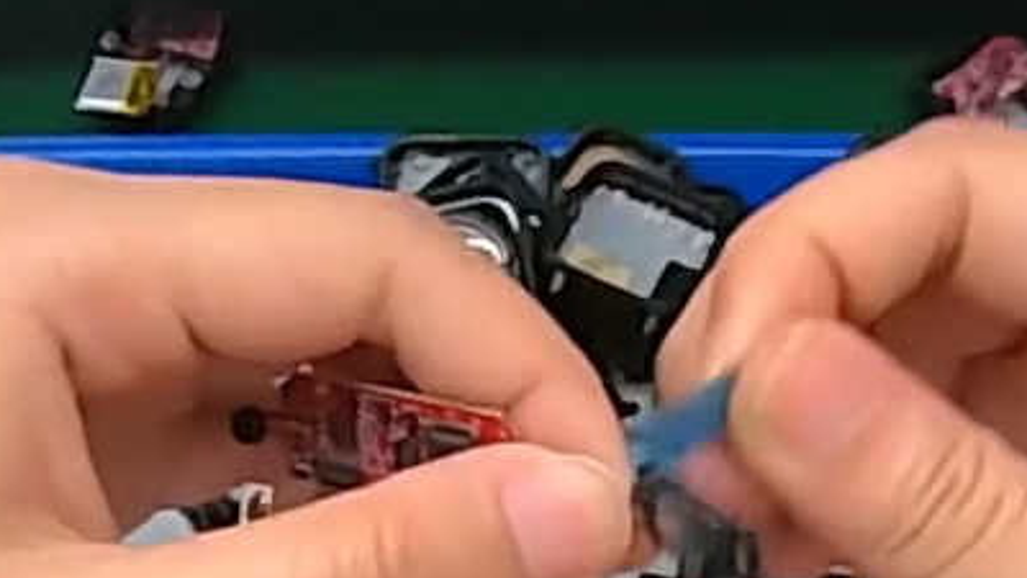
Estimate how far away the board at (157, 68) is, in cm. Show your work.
Endpoints: (85, 68), (215, 67)
Real size ≈ 3.9 cm
Apparent size = √((215 - 85)² + (68 - 67)²) = 130 px
Focal length ≈ 1600 px
Distance = focal length · real size / apparent size = 1600 · 3.9 / 130 = 48.0 cm
